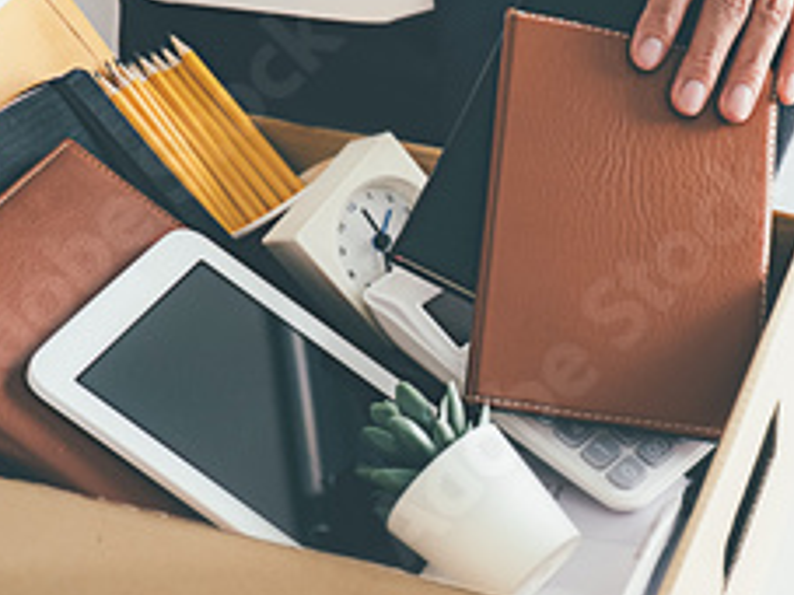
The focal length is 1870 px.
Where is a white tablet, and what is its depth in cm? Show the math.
Position in the image: (218, 393)
Edges: (89, 306), (372, 523)
Size in the image = √((372 − 89)² + (523 − 306)²) = 357 px
Real size ≈ 15.4 cm
Distance = focal length × real size ÷ size in the image = 1870 × 15.4 ÷ 357 = 80.7 cm
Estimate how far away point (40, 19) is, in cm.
89.8
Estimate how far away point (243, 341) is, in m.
0.83
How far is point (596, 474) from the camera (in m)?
0.83
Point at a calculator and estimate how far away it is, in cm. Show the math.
Position in the image: (547, 439)
Edges: (369, 288), (662, 491)
Size in the image = √((662 − 369)² + (491 − 288)²) = 356 px
Real size ≈ 16.0 cm
Distance = focal length × real size ÷ size in the image = 1870 × 16.0 ÷ 356 = 84.0 cm
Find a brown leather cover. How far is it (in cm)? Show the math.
Position in the image: (617, 239)
Edges: (585, 26), (641, 425)
Size in the image = √((641 − 585)² + (425 − 26)²) = 403 px
Real size ≈ 18.1 cm
Distance = focal length × real size ÷ size in the image = 1870 × 18.1 ÷ 403 = 84.0 cm
